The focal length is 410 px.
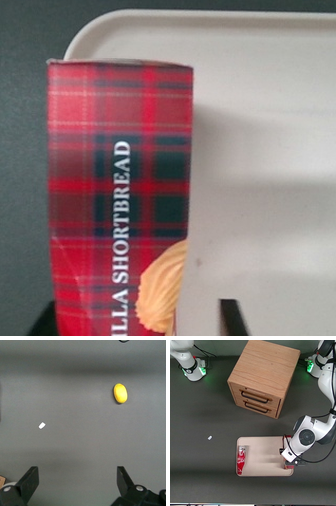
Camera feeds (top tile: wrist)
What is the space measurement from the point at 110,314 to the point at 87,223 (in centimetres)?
2.6

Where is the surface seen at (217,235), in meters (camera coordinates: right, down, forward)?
(0.027, 0.036, 0.219)

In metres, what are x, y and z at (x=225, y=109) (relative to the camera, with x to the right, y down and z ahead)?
(0.030, -0.031, 0.216)

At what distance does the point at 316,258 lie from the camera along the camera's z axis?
22.3cm

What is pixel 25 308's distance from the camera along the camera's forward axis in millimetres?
216

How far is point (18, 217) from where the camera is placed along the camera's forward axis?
0.701 ft

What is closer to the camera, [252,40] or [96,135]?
[96,135]

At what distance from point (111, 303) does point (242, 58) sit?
15.0 cm

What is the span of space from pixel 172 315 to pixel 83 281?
1.06 inches

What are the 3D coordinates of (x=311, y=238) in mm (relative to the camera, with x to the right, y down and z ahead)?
(78, 39, 223)

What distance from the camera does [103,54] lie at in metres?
0.210

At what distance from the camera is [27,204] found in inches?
8.41

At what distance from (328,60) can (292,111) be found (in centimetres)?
3.2

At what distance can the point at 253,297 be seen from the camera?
0.222m

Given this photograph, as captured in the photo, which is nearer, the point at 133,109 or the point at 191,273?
the point at 133,109

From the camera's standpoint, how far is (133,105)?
0.109 meters

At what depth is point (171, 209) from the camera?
0.111 meters

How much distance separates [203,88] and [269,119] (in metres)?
0.039

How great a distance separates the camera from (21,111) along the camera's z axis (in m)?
0.211
